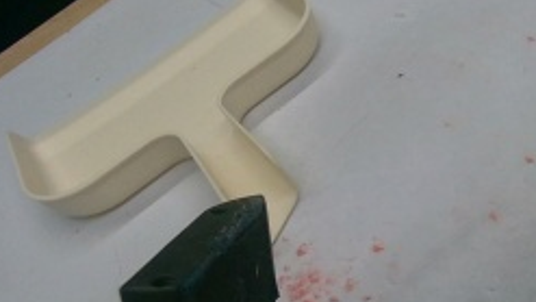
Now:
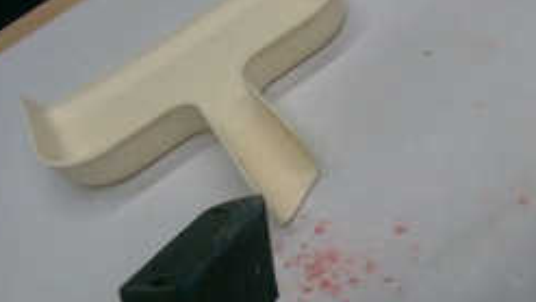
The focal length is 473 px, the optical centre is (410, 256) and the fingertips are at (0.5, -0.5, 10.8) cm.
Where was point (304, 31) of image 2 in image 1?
[282, 57]
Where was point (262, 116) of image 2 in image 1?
[241, 143]
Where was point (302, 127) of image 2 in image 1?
[280, 153]
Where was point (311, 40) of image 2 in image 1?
[288, 66]
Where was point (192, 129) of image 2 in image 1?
[173, 158]
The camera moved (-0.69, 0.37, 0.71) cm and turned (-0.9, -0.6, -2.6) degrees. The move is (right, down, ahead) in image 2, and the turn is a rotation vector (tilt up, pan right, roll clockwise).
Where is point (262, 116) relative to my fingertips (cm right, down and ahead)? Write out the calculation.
Same point in image 1: (241, 143)
Lens distortion: small
Without the rotation = (241, 143) rotated by (0.9, 0.6, 2.6) degrees = (251, 128)
Parallax in y = 128 − 116 = 12 px
Pixels from centre = 128 − 256 = -128 px
Depth = (focal length × move down − pixels from centre × move ahead) / parallax = (473 × 0.37 − (-128) × 0.71) / 12 = (175.01 − (-90.88)) / 12 = 265.89 / 12 = 22.2 cm
Right of the camera = (x − centre x) × depth / focal length = (262 − 410) × 22.2 / 473 = -6.9 cm
Down from the camera = (y − centre y) × depth / focal length = (116 − 256) × 22.2 / 473 = -6.6 cm
From the fingertips = (right, down, depth) − fingertips = (-6.9, -6.6, 22.2) − (0.5, -0.5, 10.8) = (-7.4, -6.1, 11.4) cm
Would closing now pinch that exact spot? no
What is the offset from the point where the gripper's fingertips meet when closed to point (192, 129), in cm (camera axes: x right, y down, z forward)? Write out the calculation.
Same point in image 1: (173, 158)
Lens distortion: small
Without the rotation = (173, 158) rotated by (0.9, 0.6, 2.6) degrees = (183, 140)
Parallax in y = 140 − 129 = 11 px
Pixels from centre = 140 − 256 = -116 px
Depth = (focal length × move down − pixels from centre × move ahead) / parallax = (473 × 0.37 − (-116) × 0.71) / 11 = (175.01 − (-82.36)) / 11 = 257.37 / 11 = 23.4 cm
Right of the camera ≈ -10.9 cm
Down from the camera ≈ -6.4 cm
From the fingertips = (right, down, depth) − fingertips = (-10.9, -6.4, 23.4) − (0.5, -0.5, 10.8) = (-11.4, -5.9, 12.6) cm
Would closing now pinch that exact spot? no
